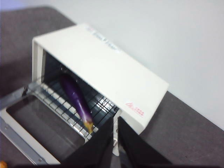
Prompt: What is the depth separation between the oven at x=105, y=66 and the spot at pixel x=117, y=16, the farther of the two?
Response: The spot at pixel x=117, y=16 is 34.1 cm farther back.

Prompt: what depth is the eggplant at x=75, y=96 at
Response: That's 46.6 cm.

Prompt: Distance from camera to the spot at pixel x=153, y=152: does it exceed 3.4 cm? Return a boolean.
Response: true

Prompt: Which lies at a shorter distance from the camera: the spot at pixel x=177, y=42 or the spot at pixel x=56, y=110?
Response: The nearer one is the spot at pixel x=56, y=110.

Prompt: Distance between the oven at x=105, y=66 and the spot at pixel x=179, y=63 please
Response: Around 44.1 cm, point to point.

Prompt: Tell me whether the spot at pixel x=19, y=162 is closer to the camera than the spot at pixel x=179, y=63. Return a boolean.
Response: true

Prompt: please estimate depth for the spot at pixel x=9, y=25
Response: About 72.0 cm from the camera.

